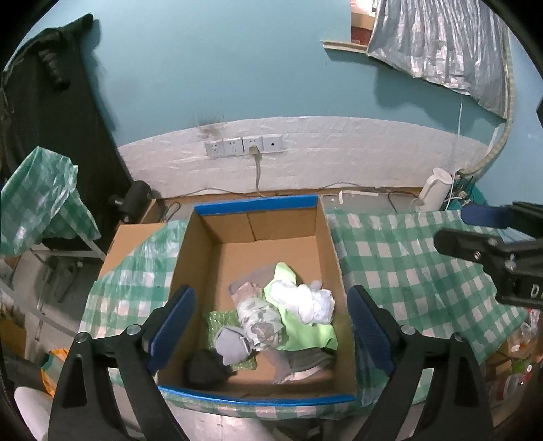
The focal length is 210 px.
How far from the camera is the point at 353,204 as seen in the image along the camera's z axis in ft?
3.248

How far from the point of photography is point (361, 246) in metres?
0.391

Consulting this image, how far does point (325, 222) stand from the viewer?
0.992 feet

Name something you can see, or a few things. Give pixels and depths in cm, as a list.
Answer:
- light green cloth (305,333): 25.5 cm
- cardboard box (261,233): 41.9 cm
- grey sock (230,345): 25.5 cm
- white cloth (307,300): 25.2 cm
- green-checked tablecloth (400,257): 37.7 cm

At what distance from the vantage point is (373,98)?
25.46 inches

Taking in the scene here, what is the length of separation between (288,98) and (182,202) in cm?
77.8

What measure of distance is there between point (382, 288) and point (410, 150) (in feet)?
2.746

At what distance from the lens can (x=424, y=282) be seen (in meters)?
0.337

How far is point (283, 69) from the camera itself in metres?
0.595

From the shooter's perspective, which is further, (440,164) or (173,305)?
(440,164)

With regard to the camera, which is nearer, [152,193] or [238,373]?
[238,373]

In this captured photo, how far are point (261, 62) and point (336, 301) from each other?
77.3 cm

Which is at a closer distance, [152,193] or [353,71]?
[353,71]

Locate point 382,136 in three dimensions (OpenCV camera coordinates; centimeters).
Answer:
(50.7, -41.7, 77.3)

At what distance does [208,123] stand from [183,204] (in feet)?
1.624

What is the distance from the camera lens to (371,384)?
22.1 centimetres

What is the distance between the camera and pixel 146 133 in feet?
2.536

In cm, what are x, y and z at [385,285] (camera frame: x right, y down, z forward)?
(21.8, 10.7, 33.9)
